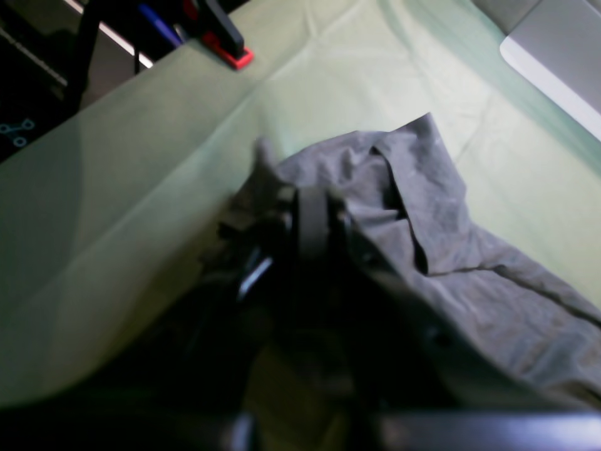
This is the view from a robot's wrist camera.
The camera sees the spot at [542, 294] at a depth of 38.6 cm.
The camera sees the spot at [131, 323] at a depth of 27.0 cm.
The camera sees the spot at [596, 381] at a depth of 35.5 cm.
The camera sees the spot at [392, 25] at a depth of 48.7 cm.
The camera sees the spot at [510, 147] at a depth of 46.6 cm.
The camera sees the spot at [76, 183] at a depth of 29.9 cm.
